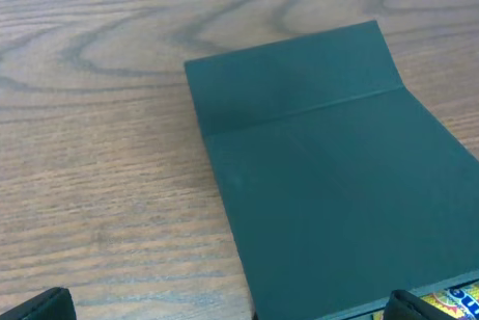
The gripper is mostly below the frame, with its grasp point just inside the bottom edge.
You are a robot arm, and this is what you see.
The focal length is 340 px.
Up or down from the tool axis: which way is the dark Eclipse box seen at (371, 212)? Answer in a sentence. It's down in the gripper's frame.
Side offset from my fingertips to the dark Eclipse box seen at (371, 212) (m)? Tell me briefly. Something like 0.107 m right.
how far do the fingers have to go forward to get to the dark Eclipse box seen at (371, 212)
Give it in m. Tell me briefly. Around 0.141 m forward.
